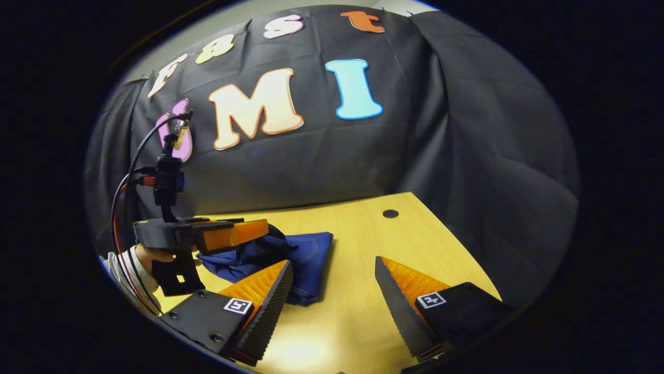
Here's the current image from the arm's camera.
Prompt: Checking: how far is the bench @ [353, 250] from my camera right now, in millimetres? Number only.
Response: 399

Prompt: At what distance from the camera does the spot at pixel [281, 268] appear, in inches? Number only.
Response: 4.8

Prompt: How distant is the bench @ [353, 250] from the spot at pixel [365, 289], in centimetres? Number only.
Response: 13.7

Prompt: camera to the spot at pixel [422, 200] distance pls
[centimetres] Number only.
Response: 69.0

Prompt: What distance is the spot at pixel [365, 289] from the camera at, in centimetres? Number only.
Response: 27.3

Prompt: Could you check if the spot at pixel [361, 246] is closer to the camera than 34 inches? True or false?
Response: True

